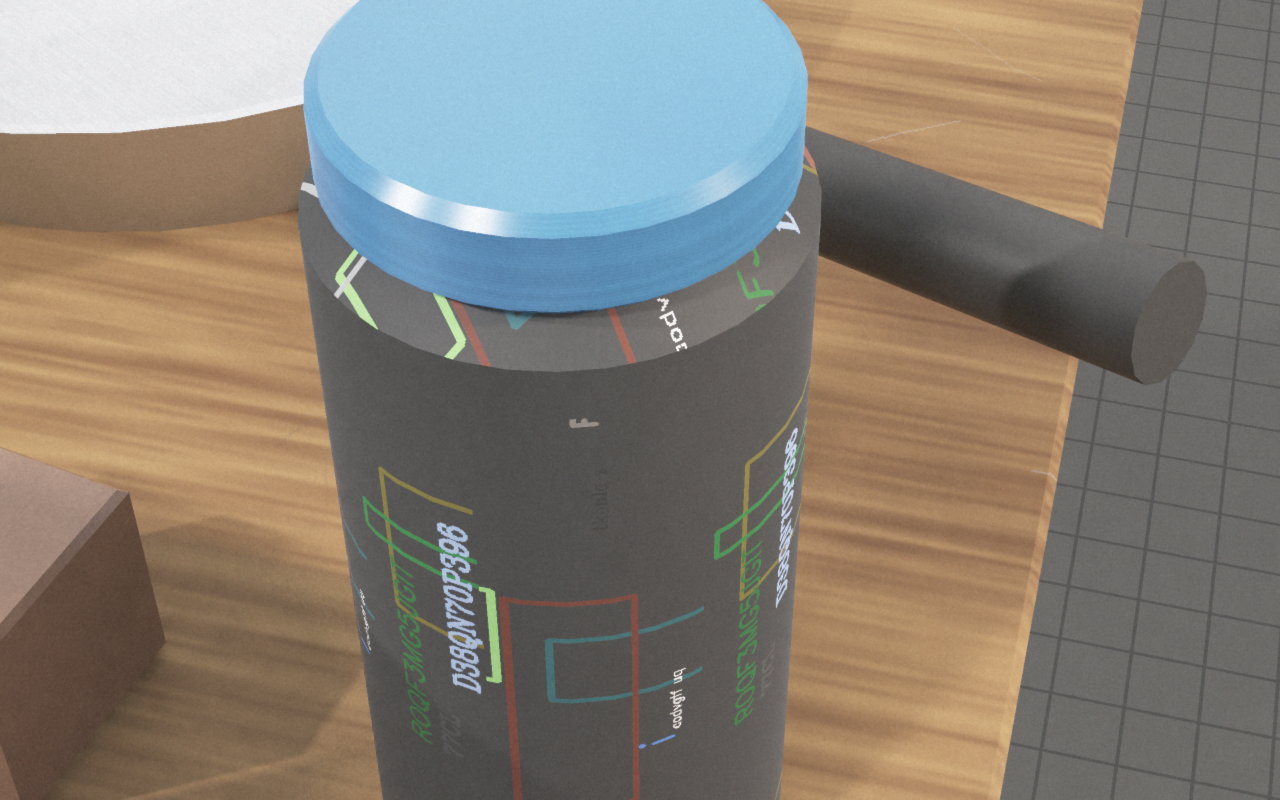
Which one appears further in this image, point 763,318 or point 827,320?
point 827,320

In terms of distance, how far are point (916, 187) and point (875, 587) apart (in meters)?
0.076

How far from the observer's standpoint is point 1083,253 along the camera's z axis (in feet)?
1.169

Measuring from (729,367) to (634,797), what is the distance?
8.1 cm

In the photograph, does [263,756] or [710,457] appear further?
[263,756]

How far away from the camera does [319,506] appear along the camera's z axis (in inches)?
16.33

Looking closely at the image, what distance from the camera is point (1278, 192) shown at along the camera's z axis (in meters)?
1.614

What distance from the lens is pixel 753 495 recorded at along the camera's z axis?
28.2 centimetres

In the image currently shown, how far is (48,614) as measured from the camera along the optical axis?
1.145 ft

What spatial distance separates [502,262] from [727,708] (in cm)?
9.4

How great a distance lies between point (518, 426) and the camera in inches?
10.15

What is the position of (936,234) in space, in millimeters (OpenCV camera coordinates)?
(52, -29, 373)

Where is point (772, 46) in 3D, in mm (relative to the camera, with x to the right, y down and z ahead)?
(16, -44, 264)

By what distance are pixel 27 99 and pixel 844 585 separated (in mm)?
235

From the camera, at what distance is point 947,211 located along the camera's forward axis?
0.373 m

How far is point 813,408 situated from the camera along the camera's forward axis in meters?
0.434

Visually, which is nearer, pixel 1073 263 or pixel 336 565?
pixel 1073 263
